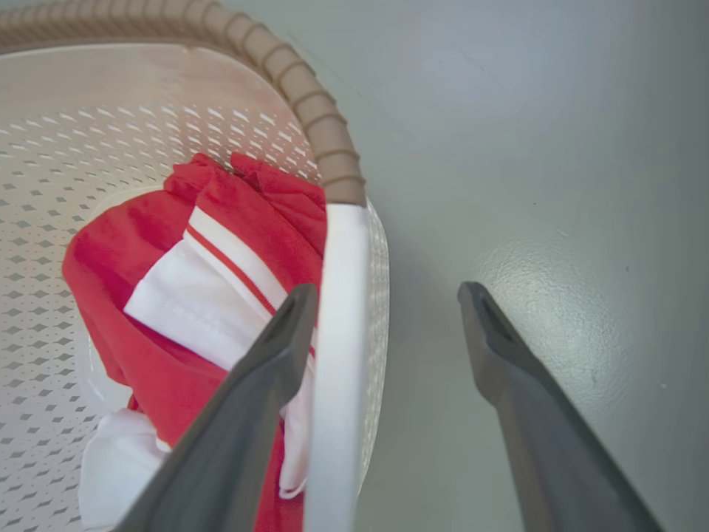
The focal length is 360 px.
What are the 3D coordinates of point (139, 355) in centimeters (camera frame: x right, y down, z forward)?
(-8.8, 3.7, 15.4)

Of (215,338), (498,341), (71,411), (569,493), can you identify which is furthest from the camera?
(71,411)

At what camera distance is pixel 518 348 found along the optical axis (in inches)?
3.14

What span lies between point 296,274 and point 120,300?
0.08 meters

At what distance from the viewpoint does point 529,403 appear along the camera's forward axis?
0.223ft

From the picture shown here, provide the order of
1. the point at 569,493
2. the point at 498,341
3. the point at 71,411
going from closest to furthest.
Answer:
the point at 569,493, the point at 498,341, the point at 71,411

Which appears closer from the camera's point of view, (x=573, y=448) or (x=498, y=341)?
(x=573, y=448)

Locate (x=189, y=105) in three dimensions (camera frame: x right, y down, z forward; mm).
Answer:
(-67, -66, 151)

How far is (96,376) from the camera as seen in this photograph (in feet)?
0.84

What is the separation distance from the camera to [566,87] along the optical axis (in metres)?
0.19

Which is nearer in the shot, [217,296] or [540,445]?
[540,445]

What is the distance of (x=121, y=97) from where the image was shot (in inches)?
5.96

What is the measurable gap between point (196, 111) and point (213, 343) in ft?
0.32

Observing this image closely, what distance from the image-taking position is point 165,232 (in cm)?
18.0

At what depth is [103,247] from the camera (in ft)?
0.57

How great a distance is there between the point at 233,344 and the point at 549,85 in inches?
8.30

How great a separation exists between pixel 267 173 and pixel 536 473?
16.8 centimetres

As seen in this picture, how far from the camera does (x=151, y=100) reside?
0.15 m

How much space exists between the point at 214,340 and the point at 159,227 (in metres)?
0.07

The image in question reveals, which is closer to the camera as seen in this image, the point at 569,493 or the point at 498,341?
the point at 569,493

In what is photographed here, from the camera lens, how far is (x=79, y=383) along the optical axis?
25.4 centimetres

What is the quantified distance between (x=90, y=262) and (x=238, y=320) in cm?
7.8

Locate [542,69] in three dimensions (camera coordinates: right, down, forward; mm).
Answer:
(105, -109, 193)
